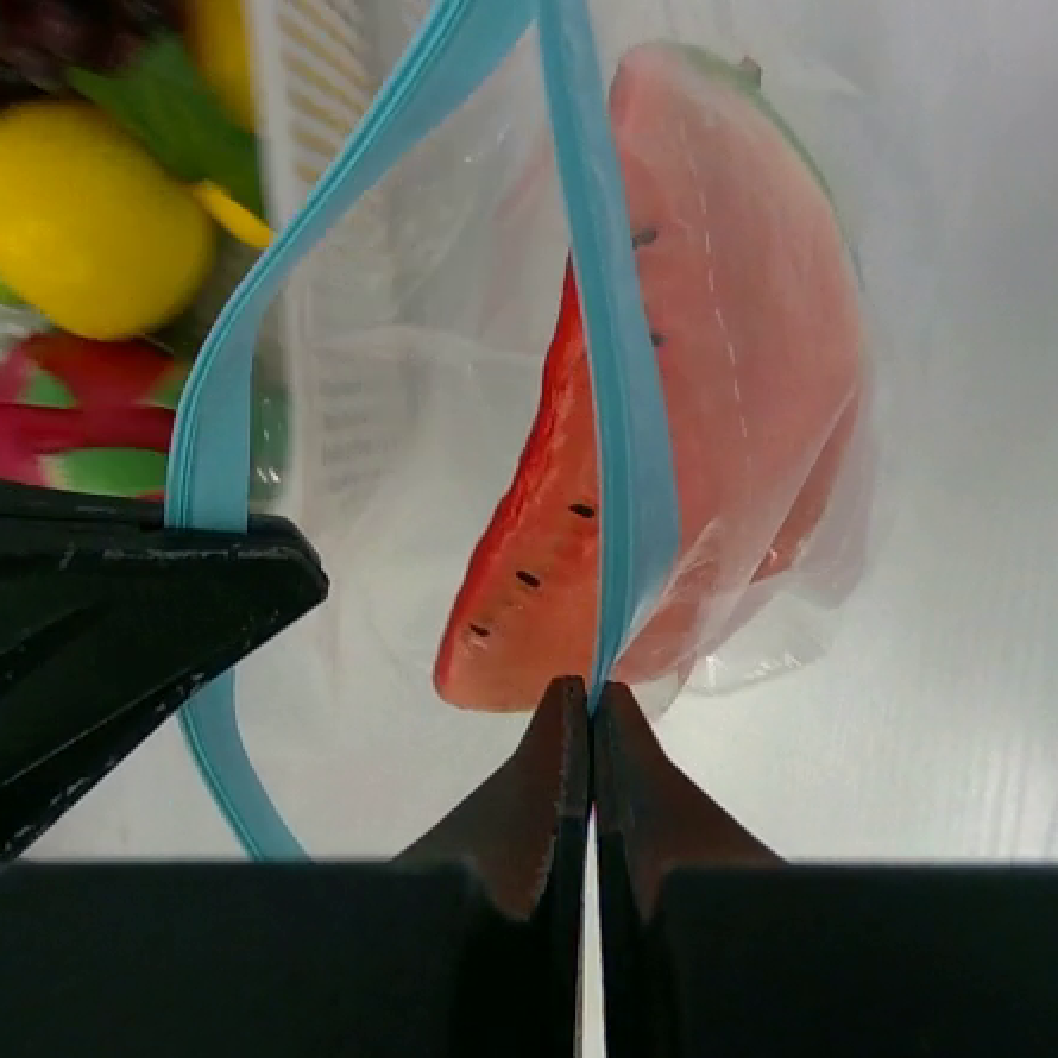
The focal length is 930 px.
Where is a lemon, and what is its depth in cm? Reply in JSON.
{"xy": [60, 203], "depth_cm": 31.1}
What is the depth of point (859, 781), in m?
0.32
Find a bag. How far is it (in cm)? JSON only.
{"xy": [479, 410], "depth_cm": 36.4}
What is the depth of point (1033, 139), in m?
0.27
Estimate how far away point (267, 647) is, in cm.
42.8
